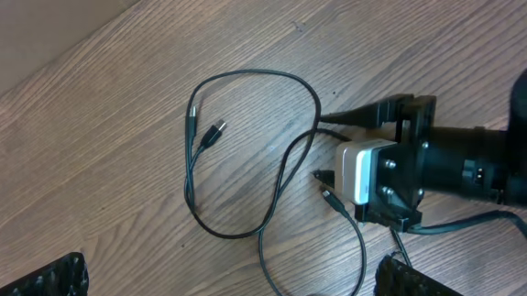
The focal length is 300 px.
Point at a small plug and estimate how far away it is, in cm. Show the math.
Pixel: (213, 134)
Opposite edges: (202, 146), (224, 121)
Apparent span = √((224 − 202)² + (146 − 121)²) = 33 px
True span ≈ 4.2 cm
Depth = focal length × true span / apparent span = 300 × 4.2 / 33 = 38.2 cm
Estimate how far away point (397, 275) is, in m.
0.084
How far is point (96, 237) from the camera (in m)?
0.398
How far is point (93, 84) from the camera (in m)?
0.413
